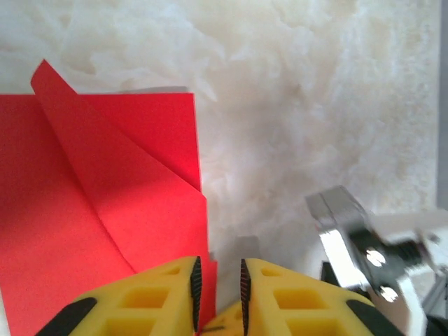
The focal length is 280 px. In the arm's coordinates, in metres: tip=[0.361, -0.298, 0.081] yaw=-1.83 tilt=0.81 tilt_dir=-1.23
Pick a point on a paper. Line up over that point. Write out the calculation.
Paper: pixel (104, 196)
Going straight down, the gripper lands at: (141, 232)
Gap right in the picture ≈ -0.019 m
Gap up in the picture ≈ 0.020 m
Picture right, in the arm's axes = (cos(yaw), sin(yaw)) = (cos(-1.83), sin(-1.83)) = (-0.256, -0.967)
Picture up, in the arm's axes = (-sin(yaw), cos(yaw)) = (0.967, -0.256)
Move = gap right × picture right + gap up × picture up = -0.019 × (-0.256, -0.967) + 0.020 × (0.967, -0.256) = (0.024, 0.013) m
New position = tip + move = (0.361, -0.298) + (0.024, 0.013) = (0.385, -0.285) m
Distance to move = √(0.024² + 0.013²) = 0.027 m
Lined up already (within 0.02 m)? 0.027 ≥ 0.02, so no
